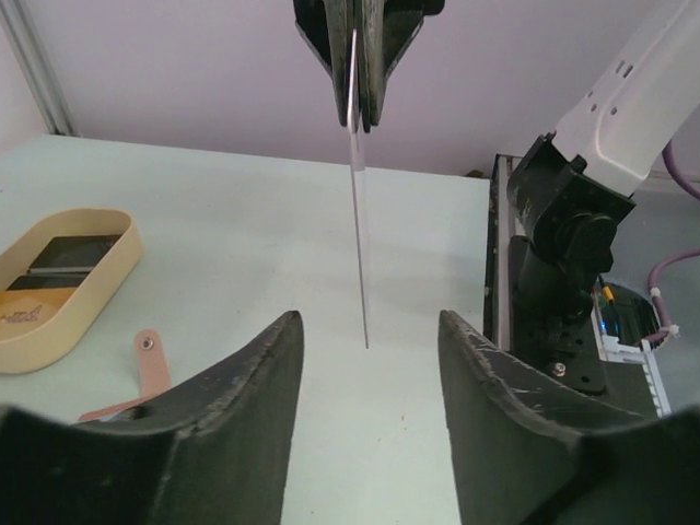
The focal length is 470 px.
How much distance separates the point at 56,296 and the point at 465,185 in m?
0.47

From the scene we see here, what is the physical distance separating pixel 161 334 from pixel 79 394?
3.01 inches

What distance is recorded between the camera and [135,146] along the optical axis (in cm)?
73.0

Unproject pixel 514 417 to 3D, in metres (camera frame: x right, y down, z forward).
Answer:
(0.024, 0.023, 0.068)

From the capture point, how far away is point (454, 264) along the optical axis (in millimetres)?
489

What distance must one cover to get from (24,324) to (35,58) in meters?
0.54

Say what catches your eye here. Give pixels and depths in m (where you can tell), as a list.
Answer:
- pale green worktop (237, 219): 0.563 m
- dark card (73, 254): 0.483 m
- credit card (359, 219)
- tan oval tray (84, 312): 0.411 m

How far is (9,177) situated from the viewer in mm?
661

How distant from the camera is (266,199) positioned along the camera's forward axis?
598 mm

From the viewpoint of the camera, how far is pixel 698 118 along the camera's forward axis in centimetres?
57.0

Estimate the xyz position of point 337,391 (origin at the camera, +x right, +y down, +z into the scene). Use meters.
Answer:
(-0.009, 0.101, 0.369)

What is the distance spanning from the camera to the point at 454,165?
27.88 inches

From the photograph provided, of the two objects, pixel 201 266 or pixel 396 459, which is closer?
pixel 396 459

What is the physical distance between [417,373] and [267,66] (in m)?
0.51

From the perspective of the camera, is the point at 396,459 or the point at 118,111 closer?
the point at 396,459

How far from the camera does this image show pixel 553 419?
0.209ft

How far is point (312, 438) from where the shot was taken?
13.26 inches

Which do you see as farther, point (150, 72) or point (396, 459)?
point (150, 72)
